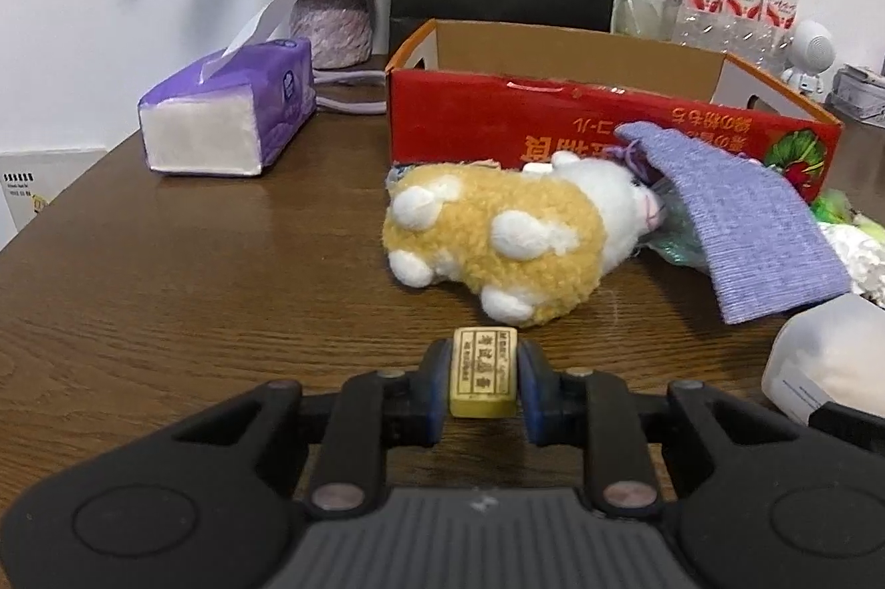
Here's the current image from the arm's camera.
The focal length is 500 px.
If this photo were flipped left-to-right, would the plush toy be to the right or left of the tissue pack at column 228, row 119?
left
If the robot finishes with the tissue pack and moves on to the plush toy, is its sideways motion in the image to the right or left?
right
